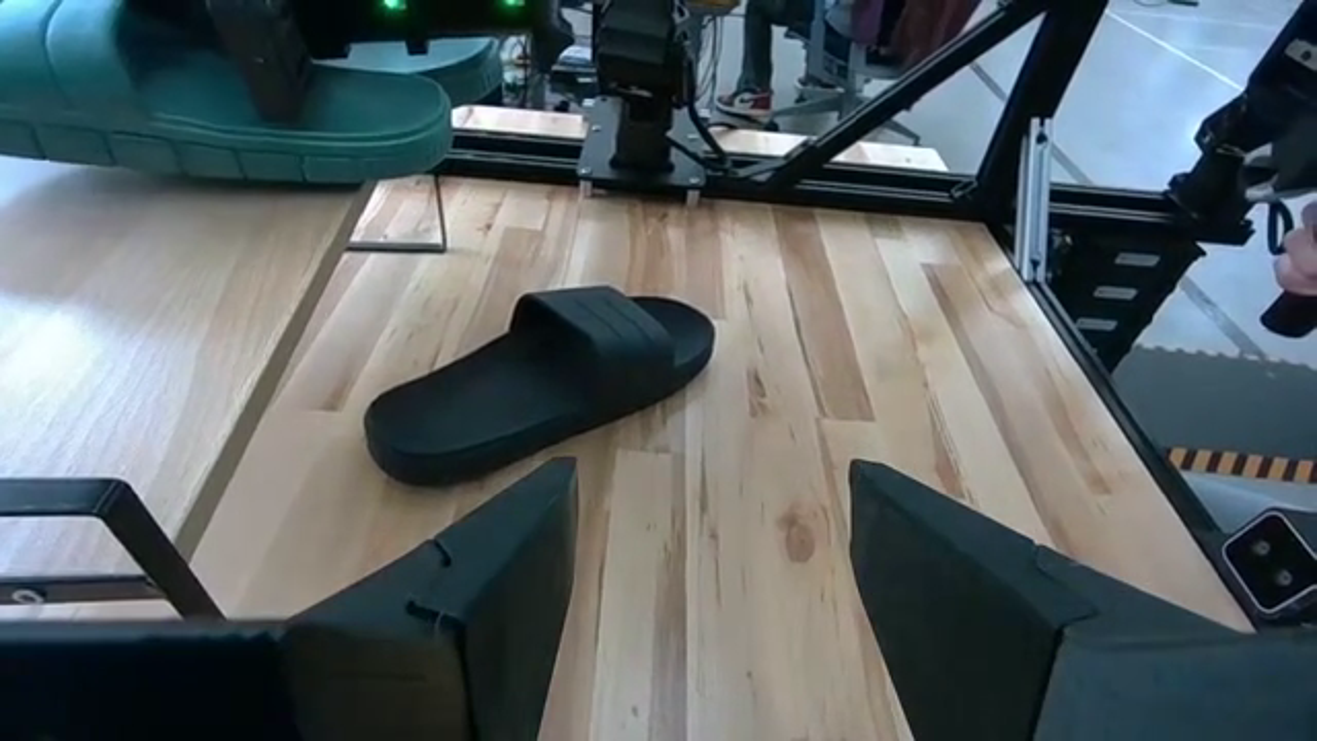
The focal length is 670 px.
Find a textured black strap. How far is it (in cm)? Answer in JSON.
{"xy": [583, 320], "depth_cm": 42.7}
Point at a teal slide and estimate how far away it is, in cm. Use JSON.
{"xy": [120, 99], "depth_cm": 25.3}
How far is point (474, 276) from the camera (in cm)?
56.1
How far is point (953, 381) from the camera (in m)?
0.513
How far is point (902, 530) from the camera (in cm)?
8.5
